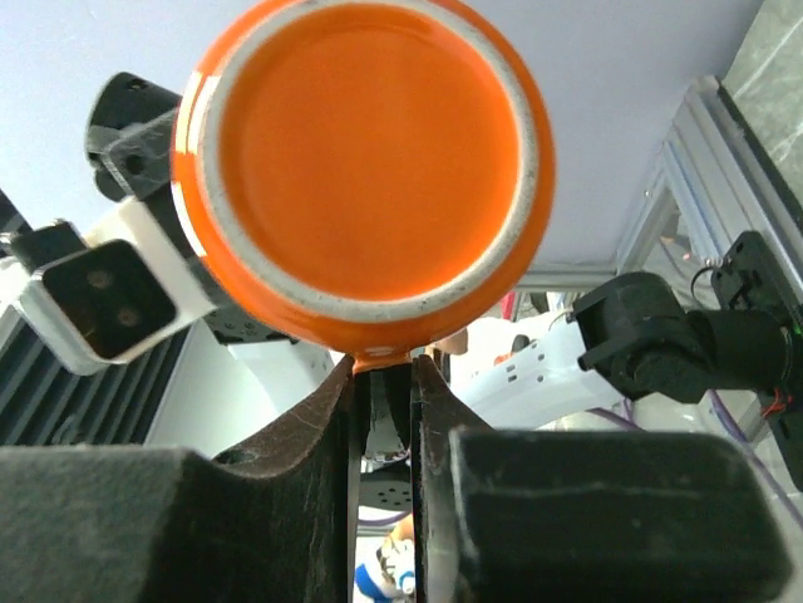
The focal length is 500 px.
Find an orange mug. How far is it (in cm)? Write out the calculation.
Location: (364, 153)
Edges: (173, 185), (553, 185)
Size in pixels = 553 - 173 = 380 px
True size ≈ 8.0 cm
Depth = focal length · true size / size in pixels = 500 · 8.0 / 380 = 10.5 cm
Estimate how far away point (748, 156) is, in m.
0.423
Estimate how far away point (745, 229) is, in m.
0.418
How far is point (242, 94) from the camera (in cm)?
10.1
